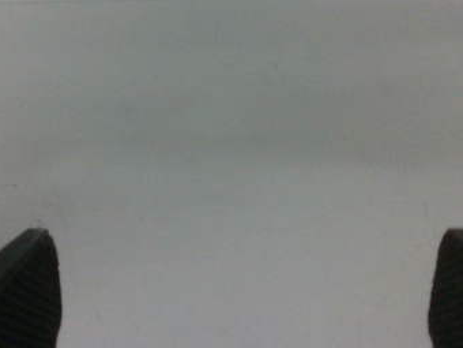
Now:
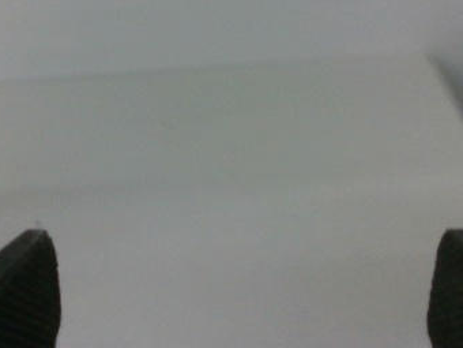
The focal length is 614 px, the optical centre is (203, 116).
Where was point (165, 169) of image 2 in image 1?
[283, 133]
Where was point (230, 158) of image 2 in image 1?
[353, 125]
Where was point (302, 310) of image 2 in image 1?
hidden
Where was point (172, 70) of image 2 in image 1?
[287, 5]
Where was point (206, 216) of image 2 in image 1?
[328, 194]
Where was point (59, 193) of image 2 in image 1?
[175, 153]
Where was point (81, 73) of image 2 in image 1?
[189, 4]
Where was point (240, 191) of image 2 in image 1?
[364, 167]
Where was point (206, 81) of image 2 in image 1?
[325, 22]
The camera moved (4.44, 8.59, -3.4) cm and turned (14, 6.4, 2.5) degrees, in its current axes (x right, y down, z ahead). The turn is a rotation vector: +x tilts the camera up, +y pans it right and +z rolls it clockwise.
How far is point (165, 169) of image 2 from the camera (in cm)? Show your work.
Same point in image 1: (283, 133)
Lens distortion: small
With the camera's turn undone = (283, 133) rotated by (-14, -6.4, -2.5) degrees = (219, 284)
Disparity in y = 284 - 169 = 115 px
Pixels from centre = 284 - 116 = 168 px
Depth = (focal length · move down - pixels from centre · move ahead) / disparity = (614 · 8.59 - 168 · (-3.4)) / 115 = (5274.26 - (-571.2)) / 115 = 5845.46 / 115 = 50.8 cm
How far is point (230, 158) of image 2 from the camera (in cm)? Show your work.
Same point in image 1: (353, 125)
Lens distortion: small
With the camera's turn undone = (353, 125) rotated by (-14, -6.4, -2.5) degrees = (289, 272)
Disparity in y = 272 - 158 = 114 px
Pixels from centre = 272 - 116 = 156 px
Depth = (focal length · move down - pixels from centre · move ahead) / disparity = (614 · 8.59 - 156 · (-3.4)) / 114 = (5274.26 - (-530.4)) / 114 = 5804.66 / 114 = 50.9 cm
